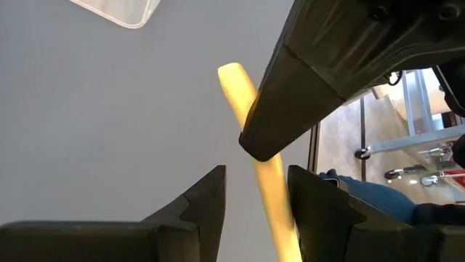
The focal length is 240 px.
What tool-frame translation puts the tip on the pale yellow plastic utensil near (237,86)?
0.9 centimetres to the left; 4.1 centimetres up; 0.6 centimetres back
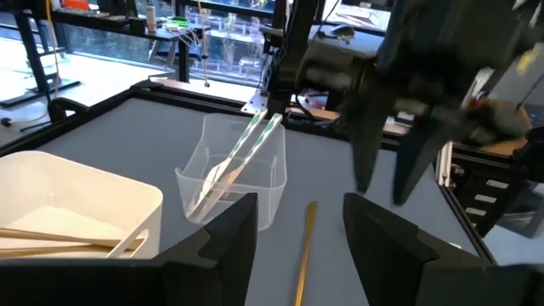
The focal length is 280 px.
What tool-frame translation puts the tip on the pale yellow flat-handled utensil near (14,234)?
25.9 centimetres to the left; 10.4 centimetres down; 12.2 centimetres forward
